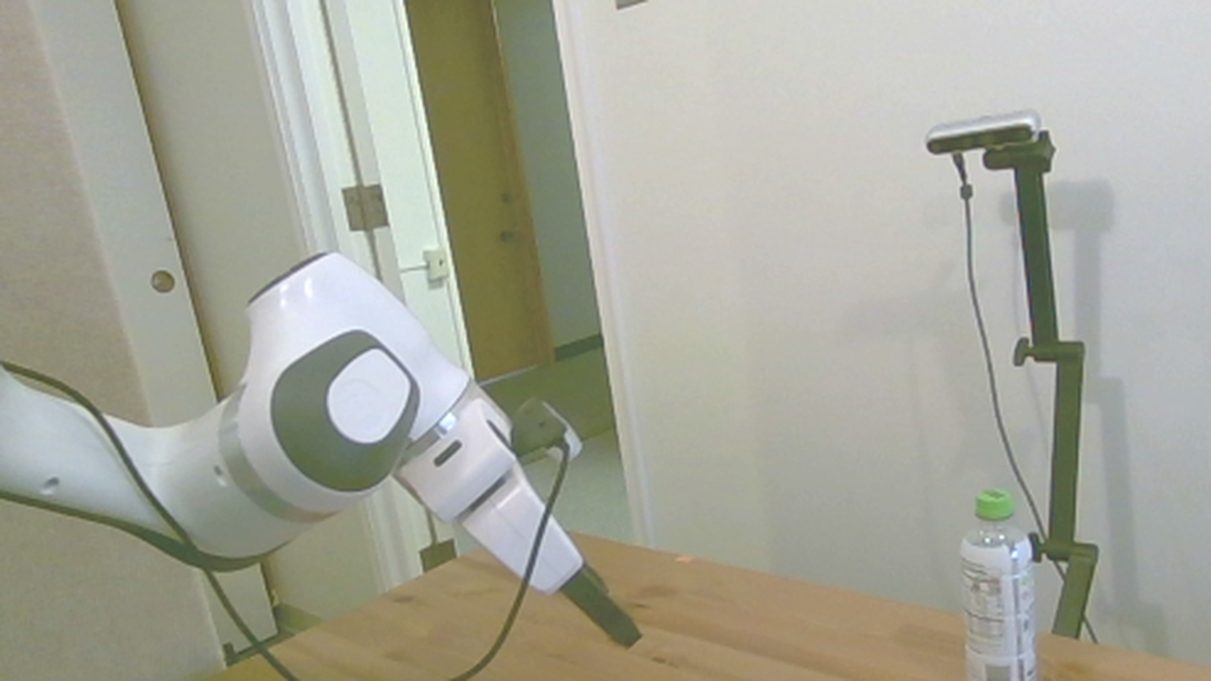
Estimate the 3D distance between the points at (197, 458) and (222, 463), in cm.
2.5
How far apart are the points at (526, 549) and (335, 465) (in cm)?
13.5
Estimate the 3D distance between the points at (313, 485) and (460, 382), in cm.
14.3
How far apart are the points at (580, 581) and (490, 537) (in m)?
0.093
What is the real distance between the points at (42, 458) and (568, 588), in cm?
32.6
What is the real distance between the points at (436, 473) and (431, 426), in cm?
3.2
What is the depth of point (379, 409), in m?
0.578
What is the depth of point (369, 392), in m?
0.577
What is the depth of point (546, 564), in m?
0.630
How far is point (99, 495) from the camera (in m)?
0.559
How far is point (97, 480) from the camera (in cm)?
55.7
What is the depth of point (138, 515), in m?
0.582
